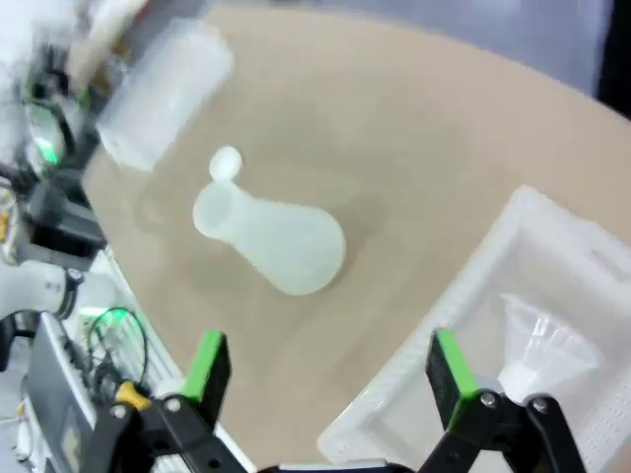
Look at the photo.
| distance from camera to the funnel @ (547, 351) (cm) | 29 |
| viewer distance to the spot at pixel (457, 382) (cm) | 10 |
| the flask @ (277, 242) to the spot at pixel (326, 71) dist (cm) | 31 |
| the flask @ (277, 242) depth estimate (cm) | 32 |
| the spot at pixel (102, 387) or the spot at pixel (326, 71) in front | spot at pixel (326, 71) |
